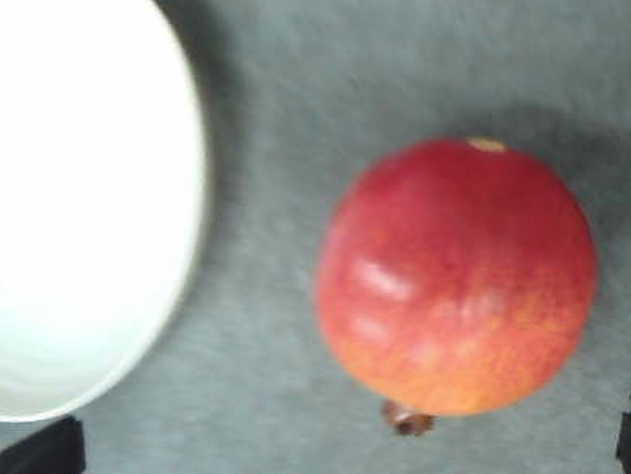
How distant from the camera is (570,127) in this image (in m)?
0.23

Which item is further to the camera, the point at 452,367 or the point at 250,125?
the point at 250,125

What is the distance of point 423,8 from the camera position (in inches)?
10.18

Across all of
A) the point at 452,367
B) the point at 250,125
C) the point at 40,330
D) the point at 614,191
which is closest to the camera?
the point at 452,367

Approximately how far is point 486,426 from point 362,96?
12.6 centimetres

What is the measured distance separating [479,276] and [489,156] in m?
0.04

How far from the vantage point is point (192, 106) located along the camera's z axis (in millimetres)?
278

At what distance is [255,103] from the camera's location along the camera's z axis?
290 mm

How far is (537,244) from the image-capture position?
0.589 ft

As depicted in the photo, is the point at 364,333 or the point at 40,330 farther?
the point at 40,330

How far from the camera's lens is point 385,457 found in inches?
10.20

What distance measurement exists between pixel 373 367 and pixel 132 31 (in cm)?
18.8

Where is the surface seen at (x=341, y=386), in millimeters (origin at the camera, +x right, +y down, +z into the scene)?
(10, 56, 269)

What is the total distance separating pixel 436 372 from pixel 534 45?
0.12 m

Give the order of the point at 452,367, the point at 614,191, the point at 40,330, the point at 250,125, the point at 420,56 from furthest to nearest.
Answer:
the point at 40,330, the point at 250,125, the point at 420,56, the point at 614,191, the point at 452,367

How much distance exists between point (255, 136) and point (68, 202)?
99 millimetres

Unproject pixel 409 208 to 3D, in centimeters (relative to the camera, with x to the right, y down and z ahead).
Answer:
(2.5, -0.7, 18.9)

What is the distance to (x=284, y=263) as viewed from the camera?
0.924ft

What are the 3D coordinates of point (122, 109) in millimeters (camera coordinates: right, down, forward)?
(-82, -54, 318)

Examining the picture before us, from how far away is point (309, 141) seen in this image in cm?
27.8

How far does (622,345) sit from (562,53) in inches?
3.77

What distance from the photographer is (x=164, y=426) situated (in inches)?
12.05
